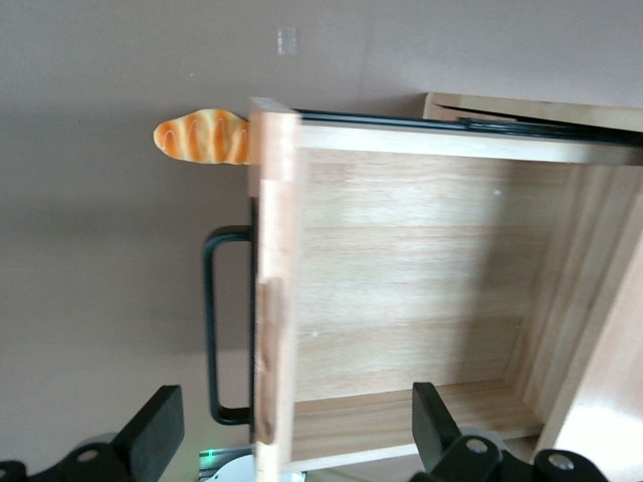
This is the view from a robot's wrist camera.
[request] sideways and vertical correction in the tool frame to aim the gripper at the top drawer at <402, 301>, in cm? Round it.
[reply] Right by 9 centimetres, down by 3 centimetres
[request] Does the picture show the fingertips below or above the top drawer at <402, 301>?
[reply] Below
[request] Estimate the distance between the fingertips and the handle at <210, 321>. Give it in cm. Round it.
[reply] About 13 centimetres
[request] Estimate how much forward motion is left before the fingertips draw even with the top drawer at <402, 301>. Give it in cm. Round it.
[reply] About 20 centimetres
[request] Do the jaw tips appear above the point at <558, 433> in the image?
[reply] Yes
